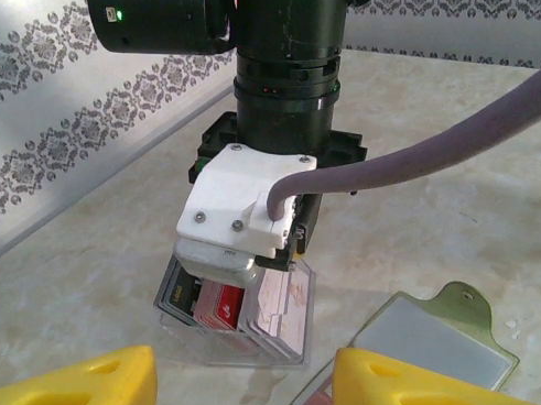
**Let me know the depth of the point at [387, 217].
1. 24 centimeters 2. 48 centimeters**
2

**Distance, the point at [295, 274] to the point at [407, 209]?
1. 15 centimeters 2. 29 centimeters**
1

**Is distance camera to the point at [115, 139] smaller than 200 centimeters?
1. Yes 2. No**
1

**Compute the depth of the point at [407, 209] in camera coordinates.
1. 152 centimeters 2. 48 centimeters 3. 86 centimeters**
2

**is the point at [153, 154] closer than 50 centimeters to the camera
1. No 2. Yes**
1

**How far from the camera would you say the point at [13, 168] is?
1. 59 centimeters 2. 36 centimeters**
1

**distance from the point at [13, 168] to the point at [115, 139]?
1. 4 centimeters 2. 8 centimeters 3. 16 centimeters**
3

